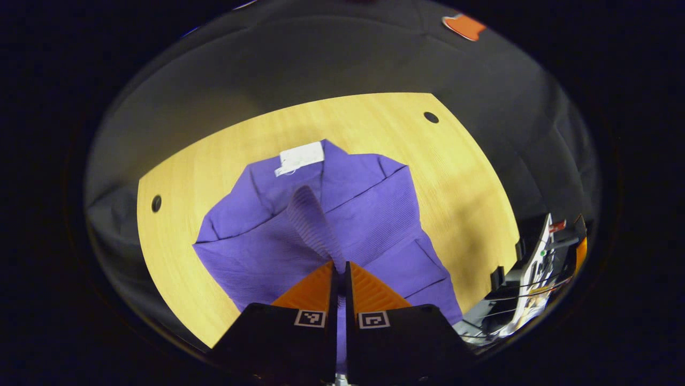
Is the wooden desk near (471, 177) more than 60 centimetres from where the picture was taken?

No

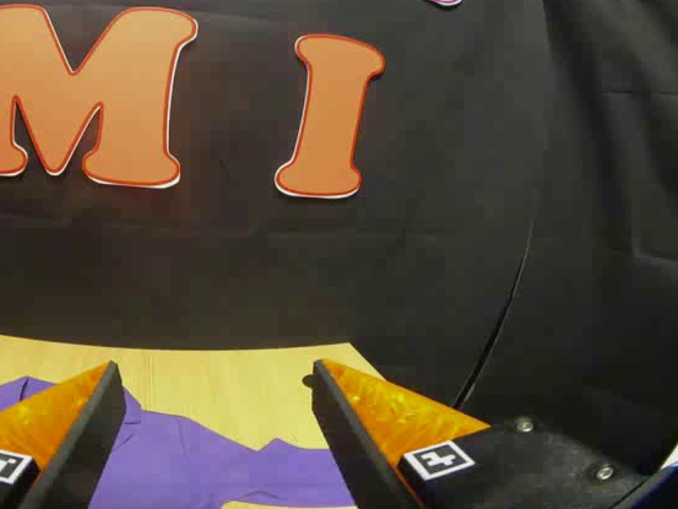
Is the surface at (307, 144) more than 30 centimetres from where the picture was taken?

Yes

